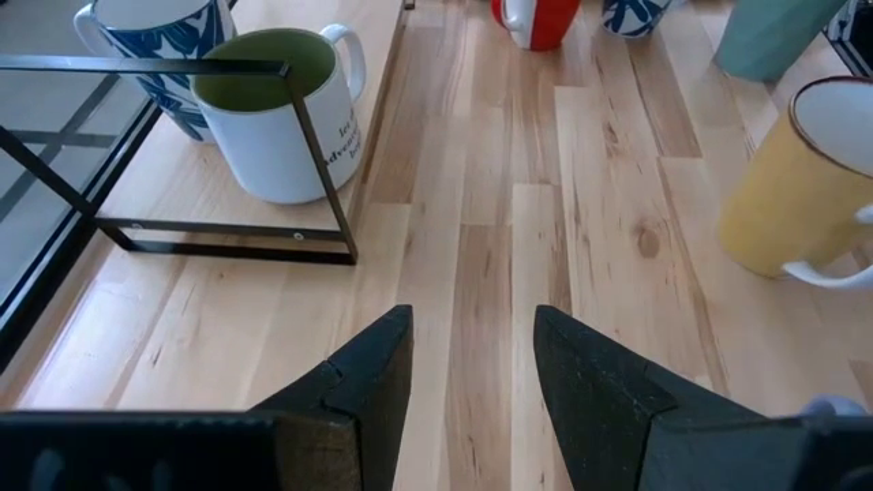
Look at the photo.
### Mirror this picture across its horizontal midline: is the yellow mug near (795, 220) now left or right of centre?
right

### If the picture were reflected across its vertical centre line, is the yellow mug near (795, 220) then to the left or right of the blue-patterned mug near (126, 27)?
left

### Would the blue-patterned mug near (126, 27) be left of centre in a horizontally flipped copy of this image?
no

